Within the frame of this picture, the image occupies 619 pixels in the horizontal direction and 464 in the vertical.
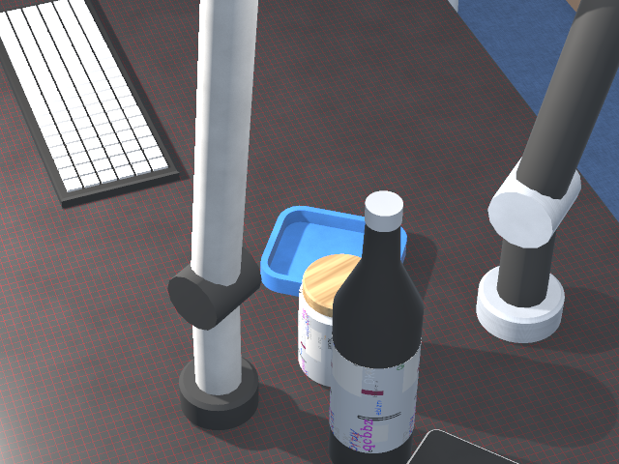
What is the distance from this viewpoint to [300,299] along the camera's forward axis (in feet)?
4.897

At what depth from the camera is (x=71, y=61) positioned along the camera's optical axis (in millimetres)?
1873

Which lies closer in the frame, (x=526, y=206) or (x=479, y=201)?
(x=526, y=206)

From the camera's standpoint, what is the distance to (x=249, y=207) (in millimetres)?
1718

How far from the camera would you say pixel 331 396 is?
1419 millimetres

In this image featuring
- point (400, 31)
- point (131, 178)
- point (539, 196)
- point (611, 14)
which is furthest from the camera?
point (400, 31)

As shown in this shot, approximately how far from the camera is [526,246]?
1.495m

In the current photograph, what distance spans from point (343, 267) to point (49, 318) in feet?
1.011

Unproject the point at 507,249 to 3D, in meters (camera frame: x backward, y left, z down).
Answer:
(-1.530, -0.186, 0.017)

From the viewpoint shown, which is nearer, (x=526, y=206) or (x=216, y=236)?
(x=216, y=236)

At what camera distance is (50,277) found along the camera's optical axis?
163.7 cm

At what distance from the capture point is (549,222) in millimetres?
1462

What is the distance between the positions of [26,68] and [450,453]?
2.349 feet

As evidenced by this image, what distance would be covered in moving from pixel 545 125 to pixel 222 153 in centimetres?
31.0

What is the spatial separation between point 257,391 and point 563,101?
387 millimetres

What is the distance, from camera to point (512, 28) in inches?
137.34

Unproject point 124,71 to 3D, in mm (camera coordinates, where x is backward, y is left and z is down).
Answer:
(-1866, 213, -185)

